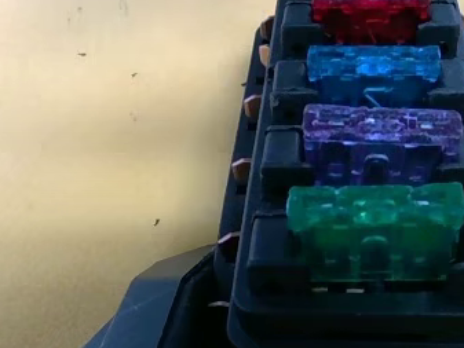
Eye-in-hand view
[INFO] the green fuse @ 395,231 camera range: 0.07 meters
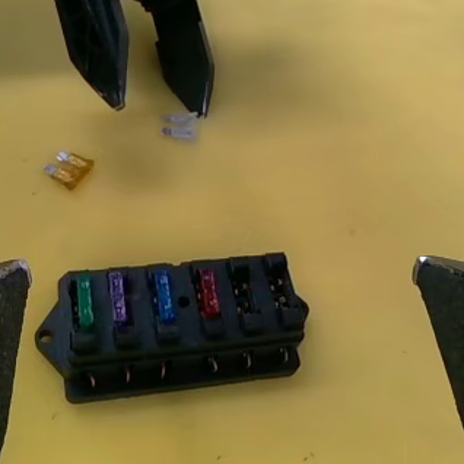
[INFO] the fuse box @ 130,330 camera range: 0.20 meters
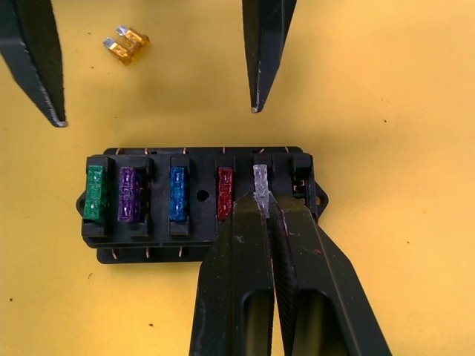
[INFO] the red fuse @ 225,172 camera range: 0.12 meters
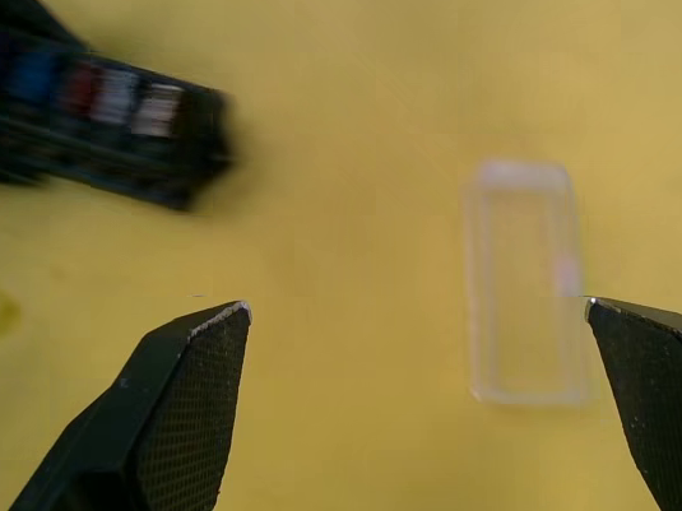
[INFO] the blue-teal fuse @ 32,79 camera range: 0.17 meters
